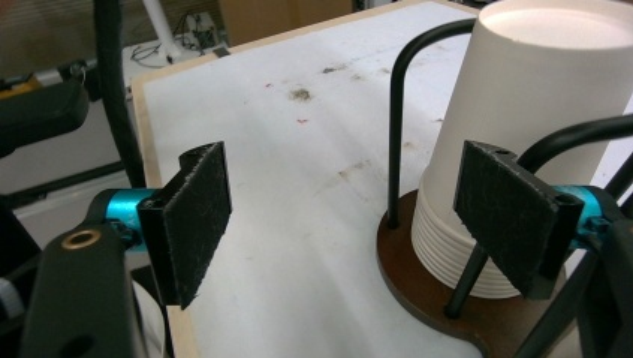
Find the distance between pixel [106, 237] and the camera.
6.7 centimeters
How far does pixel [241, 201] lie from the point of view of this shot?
26.4 centimeters
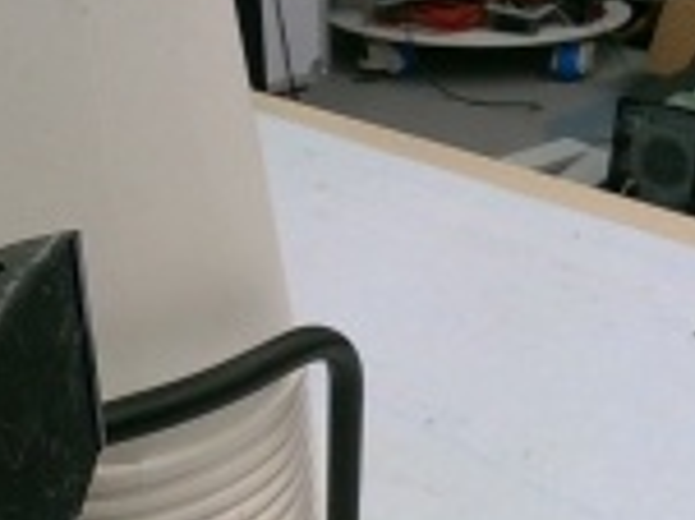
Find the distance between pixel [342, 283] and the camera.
46.2 centimeters
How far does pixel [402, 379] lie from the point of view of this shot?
38.8 centimeters
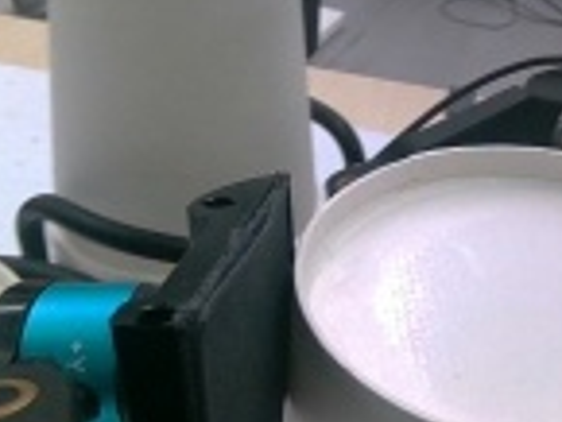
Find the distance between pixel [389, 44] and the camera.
217.6 centimeters
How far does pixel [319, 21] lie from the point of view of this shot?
203.7 centimeters
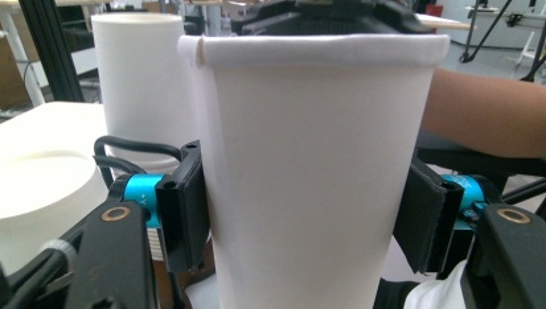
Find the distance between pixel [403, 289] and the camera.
35.6 centimeters
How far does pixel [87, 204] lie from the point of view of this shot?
12.4 centimeters
